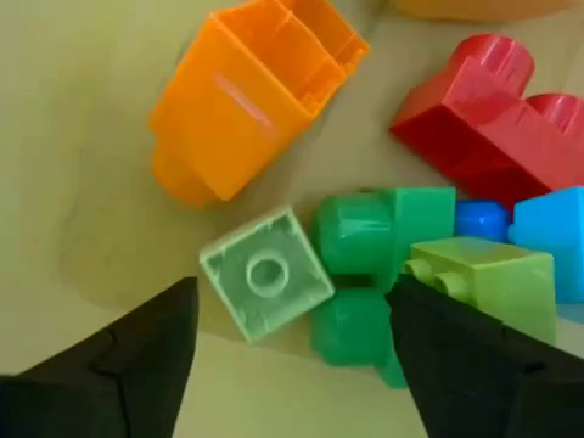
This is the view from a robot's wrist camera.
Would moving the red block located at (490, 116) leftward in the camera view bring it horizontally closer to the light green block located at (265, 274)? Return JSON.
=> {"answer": "yes"}
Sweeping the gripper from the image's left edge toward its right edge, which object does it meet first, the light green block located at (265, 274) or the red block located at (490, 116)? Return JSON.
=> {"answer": "the light green block"}
